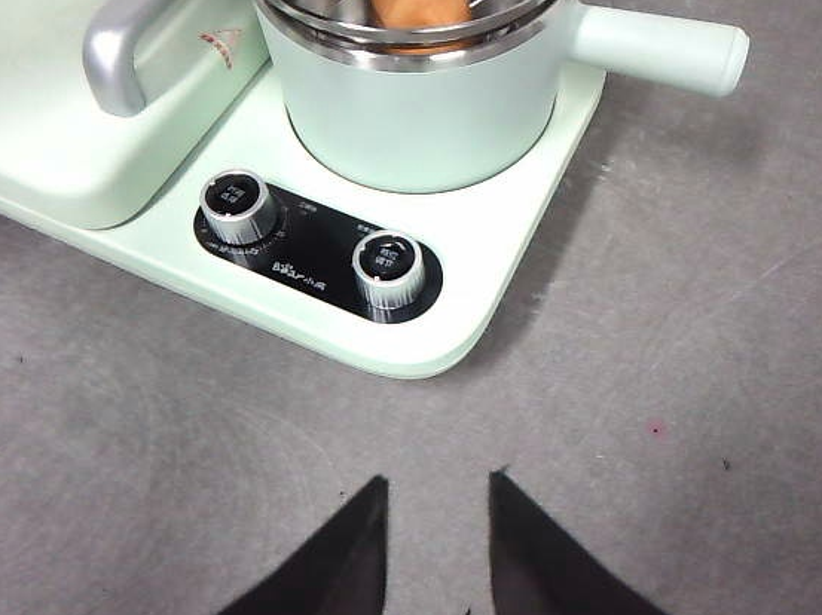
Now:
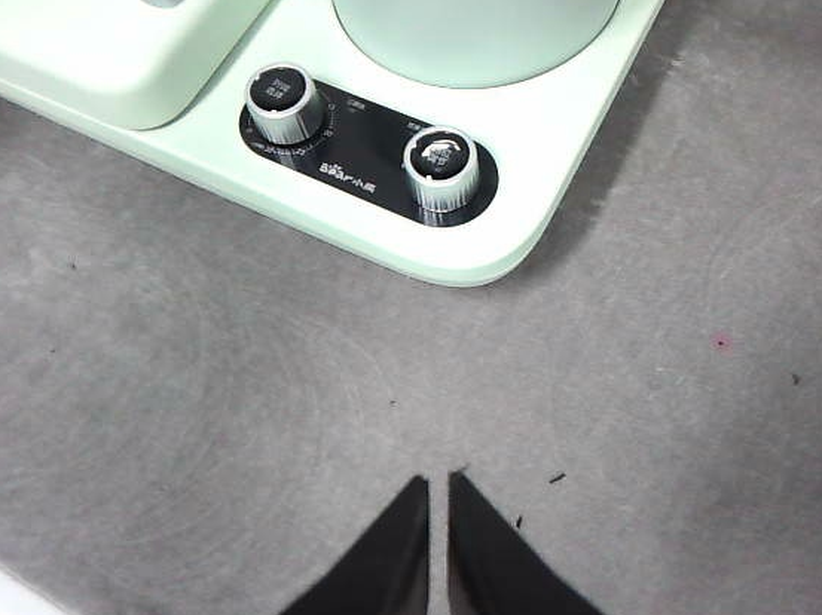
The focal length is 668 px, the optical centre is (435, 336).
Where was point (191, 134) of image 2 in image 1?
[144, 233]
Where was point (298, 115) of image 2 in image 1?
[251, 218]
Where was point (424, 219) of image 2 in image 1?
[373, 315]
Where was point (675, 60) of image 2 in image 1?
[605, 165]
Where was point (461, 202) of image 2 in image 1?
[408, 300]
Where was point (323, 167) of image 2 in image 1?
[275, 265]
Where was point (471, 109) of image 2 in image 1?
[418, 213]
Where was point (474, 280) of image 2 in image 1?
[422, 372]
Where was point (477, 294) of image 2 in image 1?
[426, 385]
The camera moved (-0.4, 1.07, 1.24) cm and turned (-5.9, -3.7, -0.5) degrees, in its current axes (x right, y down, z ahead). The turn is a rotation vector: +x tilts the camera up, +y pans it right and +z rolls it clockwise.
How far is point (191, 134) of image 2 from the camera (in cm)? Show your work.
Same point in image 1: (144, 233)
Lens distortion: small
With the camera's turn undone = (144, 233) rotated by (5.9, 3.7, 0.5) degrees = (190, 162)
Disparity in y = 162 - 134 = 28 px
Pixels from centre = 162 - 336 = -174 px
Depth = (focal length × move down - pixels from centre × move ahead) / disparity = (668 × 1.07 - (-174) × 1.24) / 28 = (714.76 - (-215.76)) / 28 = 930.52 / 28 = 33.2 cm
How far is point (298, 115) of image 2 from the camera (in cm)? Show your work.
Same point in image 1: (251, 218)
Lens distortion: small
With the camera's turn undone = (251, 218) rotated by (5.9, 3.7, 0.5) degrees = (294, 146)
Disparity in y = 146 - 115 = 31 px
Pixels from centre = 146 - 336 = -190 px
Depth = (focal length × move down - pixels from centre × move ahead) / disparity = (668 × 1.07 - (-190) × 1.24) / 31 = (714.76 - (-235.6)) / 31 = 950.36 / 31 = 30.7 cm
